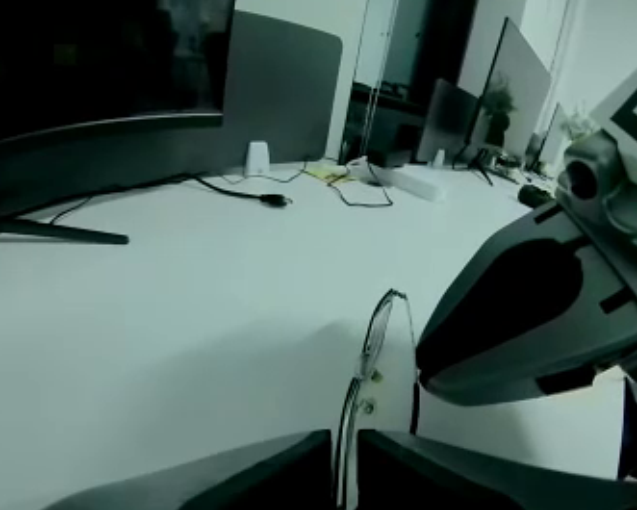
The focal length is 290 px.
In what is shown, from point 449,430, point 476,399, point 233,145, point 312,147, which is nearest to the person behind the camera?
point 476,399

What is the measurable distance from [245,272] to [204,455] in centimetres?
16.8

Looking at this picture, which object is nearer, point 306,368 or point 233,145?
point 306,368

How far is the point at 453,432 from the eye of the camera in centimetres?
15.3

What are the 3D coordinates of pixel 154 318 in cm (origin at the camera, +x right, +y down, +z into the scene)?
(-12.7, 4.6, 20.7)

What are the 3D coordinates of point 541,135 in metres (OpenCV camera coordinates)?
(1.289, -0.749, 1.403)

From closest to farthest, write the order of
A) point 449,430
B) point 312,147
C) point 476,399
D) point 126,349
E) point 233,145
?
point 476,399 < point 449,430 < point 126,349 < point 233,145 < point 312,147

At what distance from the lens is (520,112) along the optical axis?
89.6 cm

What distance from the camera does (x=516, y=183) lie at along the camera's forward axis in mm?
1023

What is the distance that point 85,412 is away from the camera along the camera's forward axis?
0.13m

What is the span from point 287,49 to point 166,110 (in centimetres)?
24.4

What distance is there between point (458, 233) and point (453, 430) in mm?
342

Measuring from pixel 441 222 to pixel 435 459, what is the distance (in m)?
0.45

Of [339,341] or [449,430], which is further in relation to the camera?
[339,341]

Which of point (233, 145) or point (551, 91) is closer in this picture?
point (233, 145)

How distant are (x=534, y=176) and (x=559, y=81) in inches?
55.07

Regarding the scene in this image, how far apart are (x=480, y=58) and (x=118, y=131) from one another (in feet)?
5.42

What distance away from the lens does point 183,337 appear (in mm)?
195

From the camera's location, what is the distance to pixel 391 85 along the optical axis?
4.081ft

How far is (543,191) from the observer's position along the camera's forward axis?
2.288 ft

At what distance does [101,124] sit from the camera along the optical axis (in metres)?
0.26

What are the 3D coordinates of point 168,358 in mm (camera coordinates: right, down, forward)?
(-103, 68, 178)

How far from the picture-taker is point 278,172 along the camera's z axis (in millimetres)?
546
